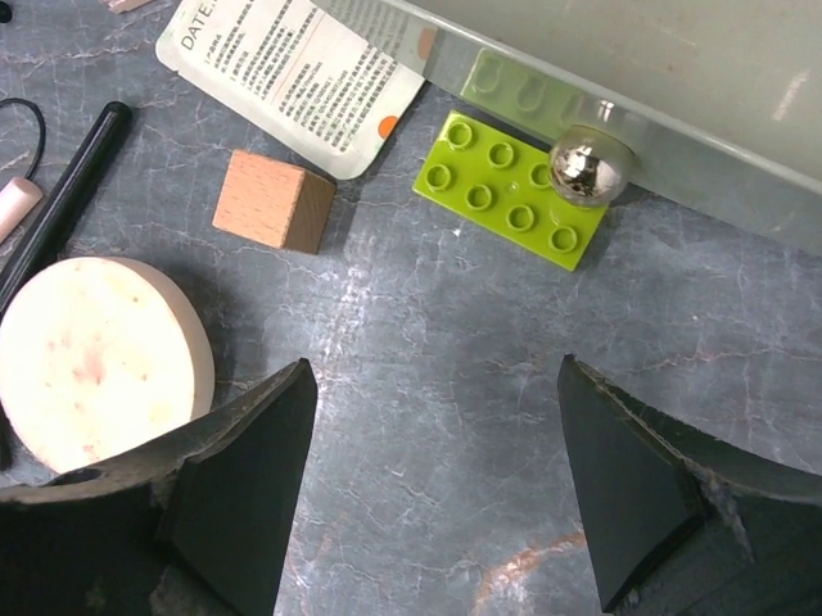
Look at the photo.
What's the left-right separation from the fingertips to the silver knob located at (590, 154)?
4.1 centimetres to the right.

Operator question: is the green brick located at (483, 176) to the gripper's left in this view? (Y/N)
N.

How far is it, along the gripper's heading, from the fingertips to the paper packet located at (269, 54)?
Around 13.9 centimetres.

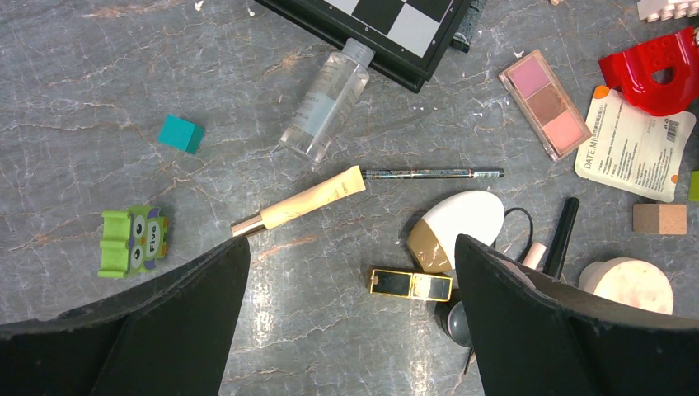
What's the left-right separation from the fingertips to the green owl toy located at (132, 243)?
16.2 centimetres to the left.

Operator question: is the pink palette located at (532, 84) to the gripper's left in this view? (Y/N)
N.

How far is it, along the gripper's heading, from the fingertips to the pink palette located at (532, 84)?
Around 23.1 centimetres.

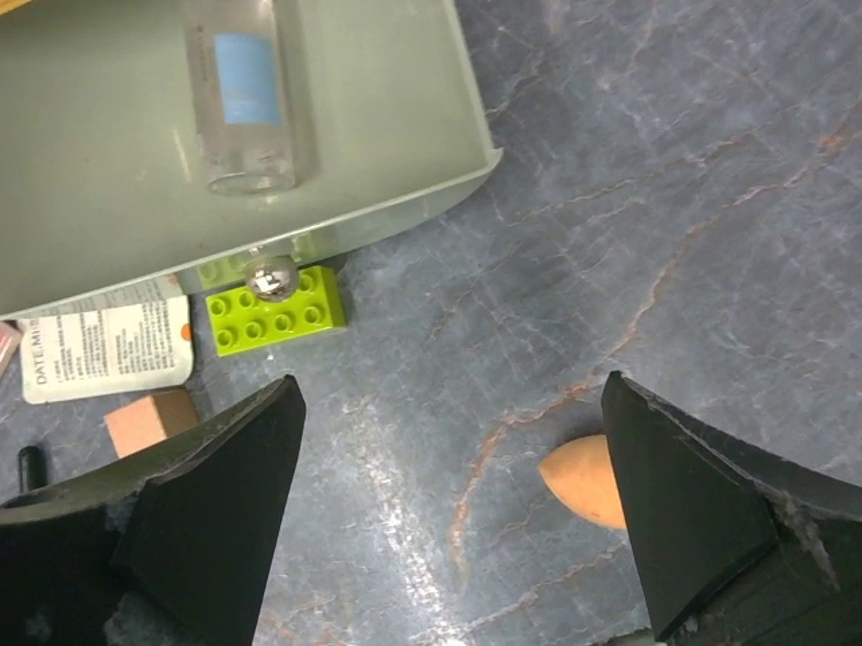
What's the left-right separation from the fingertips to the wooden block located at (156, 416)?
14.8 centimetres to the left.

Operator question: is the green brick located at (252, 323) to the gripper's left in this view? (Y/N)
Y.

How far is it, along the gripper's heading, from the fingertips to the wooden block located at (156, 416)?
Around 6.5 centimetres.

